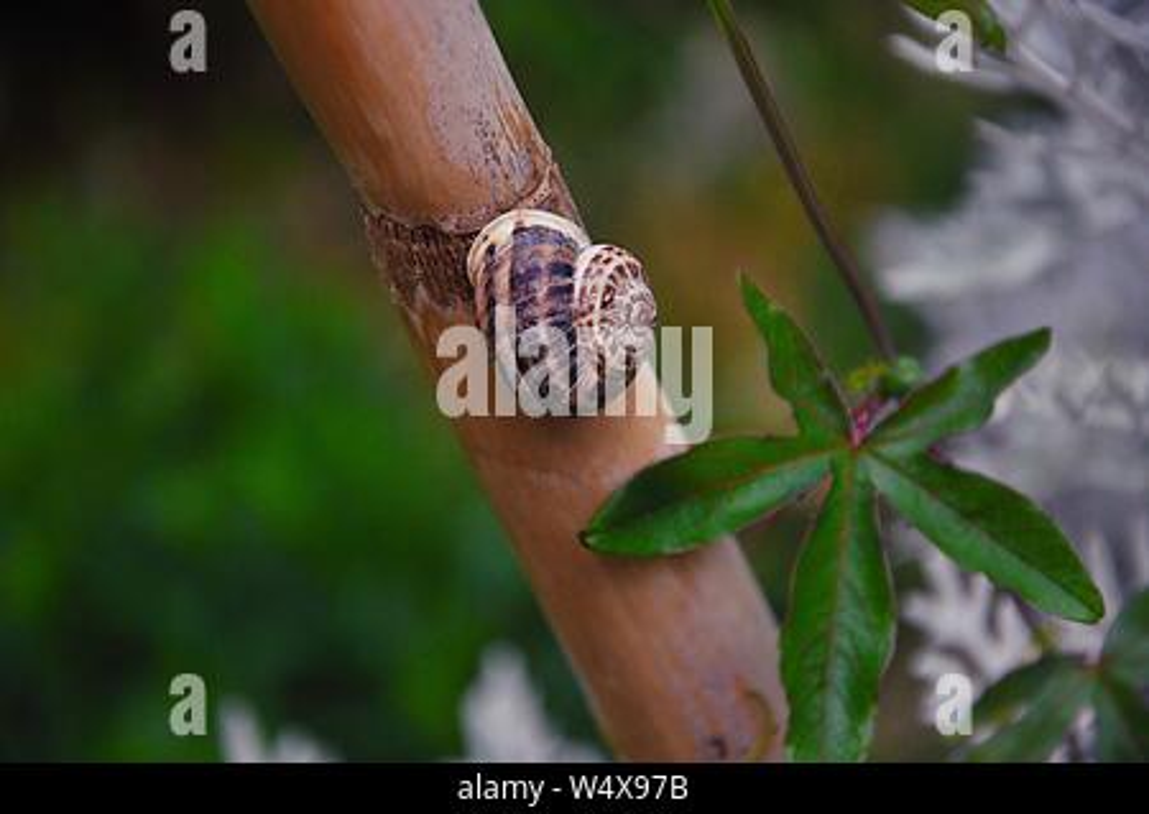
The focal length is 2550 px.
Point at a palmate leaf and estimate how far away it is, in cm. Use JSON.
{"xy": [848, 519], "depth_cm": 35.5}
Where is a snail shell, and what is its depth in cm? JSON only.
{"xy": [563, 304], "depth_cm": 33.3}
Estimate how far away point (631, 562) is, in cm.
36.0
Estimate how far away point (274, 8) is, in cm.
32.6
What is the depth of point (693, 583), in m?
0.364
